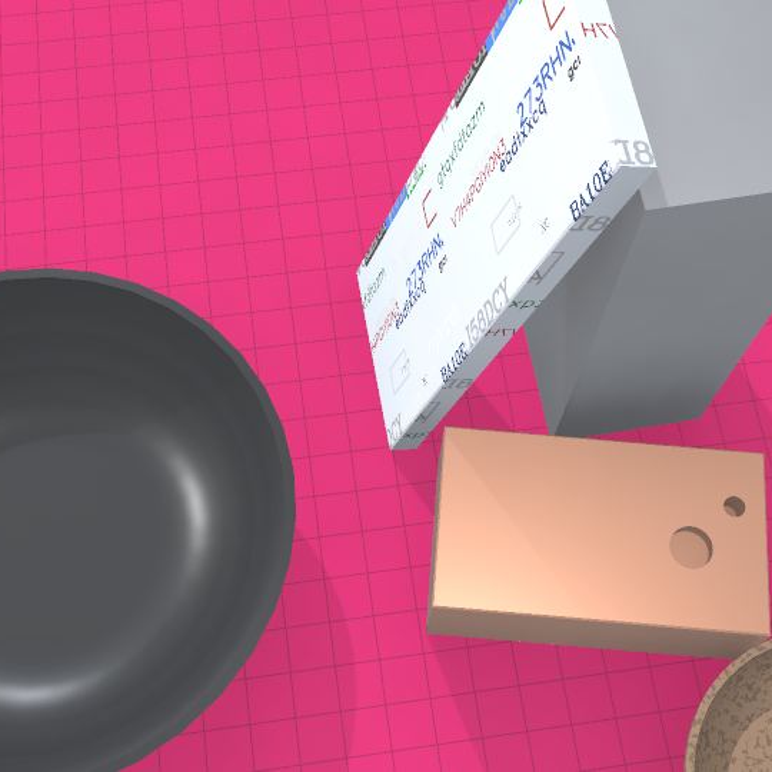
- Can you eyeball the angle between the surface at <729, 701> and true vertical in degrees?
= 40
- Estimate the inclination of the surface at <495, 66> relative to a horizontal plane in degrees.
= 73
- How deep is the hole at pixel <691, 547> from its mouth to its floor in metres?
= 0.005
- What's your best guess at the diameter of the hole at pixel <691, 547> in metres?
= 0.012
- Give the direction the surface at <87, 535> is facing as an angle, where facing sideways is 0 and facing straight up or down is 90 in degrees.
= 90
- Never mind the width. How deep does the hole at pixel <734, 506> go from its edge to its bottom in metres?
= 0.009
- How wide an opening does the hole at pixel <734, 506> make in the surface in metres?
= 0.006
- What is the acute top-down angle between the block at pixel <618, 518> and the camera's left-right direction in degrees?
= 5
